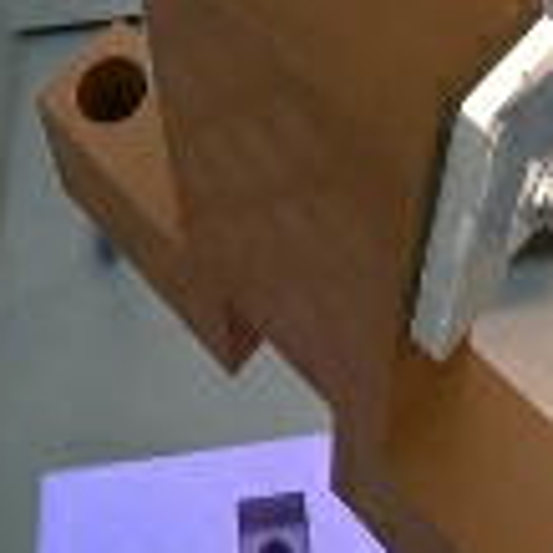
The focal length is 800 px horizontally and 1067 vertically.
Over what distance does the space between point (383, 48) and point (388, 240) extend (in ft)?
0.077

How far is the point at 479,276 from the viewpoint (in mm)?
138

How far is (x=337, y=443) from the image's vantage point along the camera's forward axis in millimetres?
196

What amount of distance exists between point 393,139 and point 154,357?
39.7 centimetres

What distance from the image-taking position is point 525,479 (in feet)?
0.584

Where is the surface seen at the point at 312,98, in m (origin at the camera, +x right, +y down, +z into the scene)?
(0.006, -0.021, 0.130)

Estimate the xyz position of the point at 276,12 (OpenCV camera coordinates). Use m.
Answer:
(0.000, -0.033, 0.133)

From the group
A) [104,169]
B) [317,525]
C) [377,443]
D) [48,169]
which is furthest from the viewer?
[48,169]

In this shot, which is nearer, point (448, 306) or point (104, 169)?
point (448, 306)

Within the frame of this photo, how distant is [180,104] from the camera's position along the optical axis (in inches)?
6.54

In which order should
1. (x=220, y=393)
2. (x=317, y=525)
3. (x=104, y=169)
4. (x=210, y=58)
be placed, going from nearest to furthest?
(x=210, y=58) < (x=104, y=169) < (x=317, y=525) < (x=220, y=393)

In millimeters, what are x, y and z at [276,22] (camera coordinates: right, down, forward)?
(0, -31, 132)

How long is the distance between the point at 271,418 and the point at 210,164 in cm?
31.7

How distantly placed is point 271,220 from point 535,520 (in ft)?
0.251

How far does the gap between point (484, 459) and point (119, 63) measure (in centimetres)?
13.9

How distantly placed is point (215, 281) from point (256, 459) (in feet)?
0.686

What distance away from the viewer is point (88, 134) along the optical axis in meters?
0.229

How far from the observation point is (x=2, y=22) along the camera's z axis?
25.83 inches

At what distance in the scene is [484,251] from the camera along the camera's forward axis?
13.2 centimetres

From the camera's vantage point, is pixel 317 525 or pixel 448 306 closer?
pixel 448 306

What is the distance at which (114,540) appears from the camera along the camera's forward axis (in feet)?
1.248

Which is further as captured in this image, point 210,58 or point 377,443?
point 377,443

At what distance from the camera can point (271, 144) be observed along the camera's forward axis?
146mm
